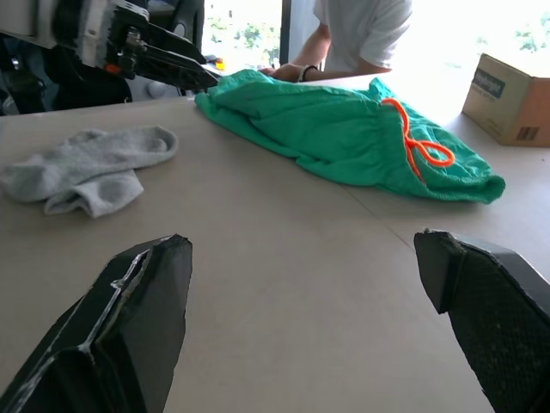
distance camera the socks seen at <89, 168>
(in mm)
~345 mm

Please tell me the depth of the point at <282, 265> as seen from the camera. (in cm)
~25.0 cm

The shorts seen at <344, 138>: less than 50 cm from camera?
yep

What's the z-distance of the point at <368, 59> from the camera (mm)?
~923 mm

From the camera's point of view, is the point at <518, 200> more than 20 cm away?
yep

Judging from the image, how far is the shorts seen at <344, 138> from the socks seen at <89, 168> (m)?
~0.273 m

